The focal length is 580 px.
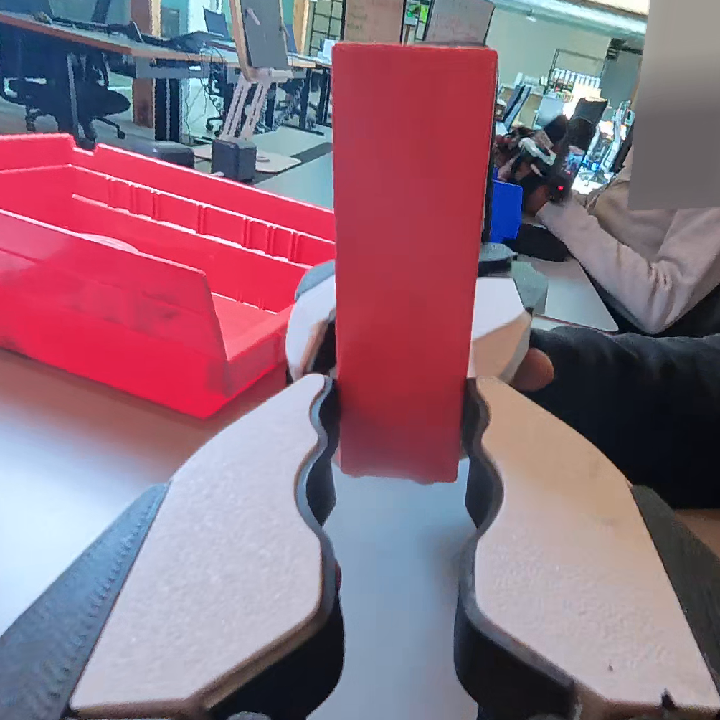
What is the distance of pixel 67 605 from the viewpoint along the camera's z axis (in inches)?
2.86

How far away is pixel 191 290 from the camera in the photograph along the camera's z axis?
32.8 cm

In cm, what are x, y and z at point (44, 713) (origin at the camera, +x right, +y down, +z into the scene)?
(-3.3, 3.8, 6.0)

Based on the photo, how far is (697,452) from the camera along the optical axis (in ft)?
1.168

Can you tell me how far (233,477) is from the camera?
0.095m

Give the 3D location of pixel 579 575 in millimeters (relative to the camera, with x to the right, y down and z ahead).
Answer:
(30, 30, 73)

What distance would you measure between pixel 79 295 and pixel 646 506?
351 millimetres

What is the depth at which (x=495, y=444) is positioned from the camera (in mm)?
100

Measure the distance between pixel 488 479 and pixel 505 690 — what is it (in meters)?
0.035

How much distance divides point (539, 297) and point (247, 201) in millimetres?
370

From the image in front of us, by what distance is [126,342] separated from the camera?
0.366 metres

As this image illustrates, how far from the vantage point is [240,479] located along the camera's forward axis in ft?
0.310

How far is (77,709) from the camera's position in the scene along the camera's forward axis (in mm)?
60

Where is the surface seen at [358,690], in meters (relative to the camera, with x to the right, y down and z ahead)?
(0.000, 0.137, 0.223)

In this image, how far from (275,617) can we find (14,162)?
1.851 feet

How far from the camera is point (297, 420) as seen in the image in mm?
109
